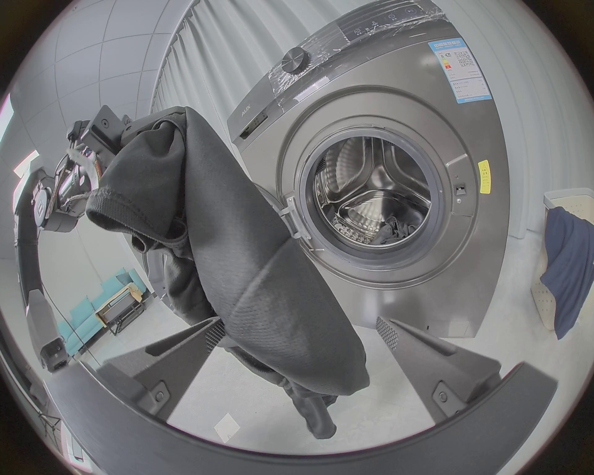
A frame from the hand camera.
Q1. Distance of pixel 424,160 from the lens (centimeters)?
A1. 21.1 cm

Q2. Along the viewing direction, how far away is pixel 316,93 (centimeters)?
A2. 24.4 cm

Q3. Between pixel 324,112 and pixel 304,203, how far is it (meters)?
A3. 0.220 m

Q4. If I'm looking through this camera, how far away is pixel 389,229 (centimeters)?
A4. 49.7 cm

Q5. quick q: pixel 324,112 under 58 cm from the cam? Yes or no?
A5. yes

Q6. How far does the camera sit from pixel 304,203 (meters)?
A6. 0.413 m

